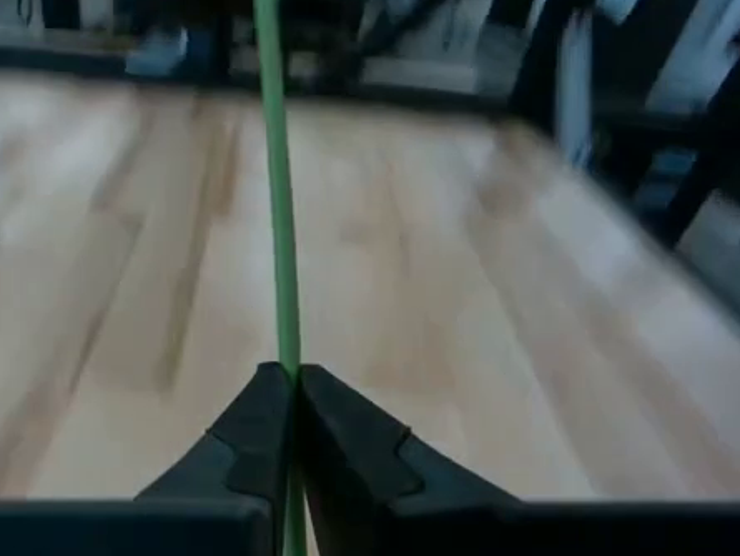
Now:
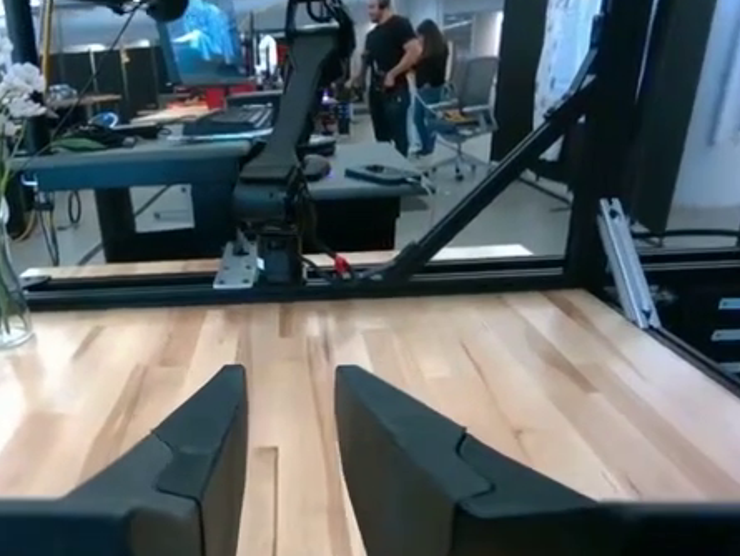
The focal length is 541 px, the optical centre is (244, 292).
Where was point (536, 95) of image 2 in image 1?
out of view
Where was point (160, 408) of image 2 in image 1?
[31, 169]
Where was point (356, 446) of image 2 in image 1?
on the gripper
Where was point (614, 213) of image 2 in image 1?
[579, 30]
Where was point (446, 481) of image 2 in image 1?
on the gripper
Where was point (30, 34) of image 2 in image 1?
out of view
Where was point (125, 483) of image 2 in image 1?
on the gripper
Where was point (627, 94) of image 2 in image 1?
out of view
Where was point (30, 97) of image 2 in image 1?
out of view
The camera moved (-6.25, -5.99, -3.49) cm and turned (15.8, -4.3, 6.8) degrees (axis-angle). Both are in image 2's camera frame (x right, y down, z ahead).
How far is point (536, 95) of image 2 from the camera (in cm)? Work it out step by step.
Match in image 1: out of view, so can't triangulate
Estimated depth: about 366.0 cm
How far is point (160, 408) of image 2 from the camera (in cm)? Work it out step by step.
Match in image 1: (31, 169)
Lens distortion: small
Corrected for the turn = (31, 169) rotated by (-15.8, 4.3, -6.8) degrees = (76, 344)
Parallax in x = 76 - 160 = -84 px
Pixels from centre = 76 - 244 = -168 px
Depth = (focal length * move right - pixels from centre * move ahead) / parallax = (541 * (-6.25) - (-168) * (-3.49)) / (-84) = (-3381.25 - 586.32) / (-84) = -3967.57 / (-84) = 47.2 cm
